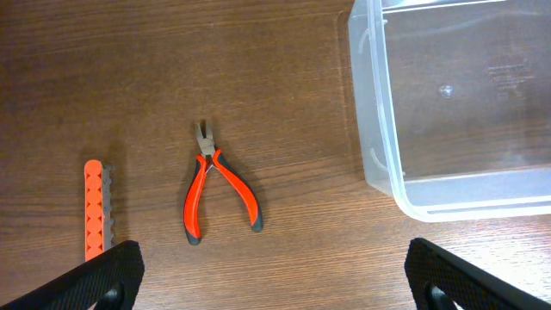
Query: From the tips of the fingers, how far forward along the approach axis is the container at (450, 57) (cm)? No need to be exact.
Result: 21
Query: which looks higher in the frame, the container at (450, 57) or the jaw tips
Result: the container at (450, 57)
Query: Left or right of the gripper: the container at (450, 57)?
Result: right
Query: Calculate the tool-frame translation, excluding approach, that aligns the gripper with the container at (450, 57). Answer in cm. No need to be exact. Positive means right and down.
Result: (16, -4)
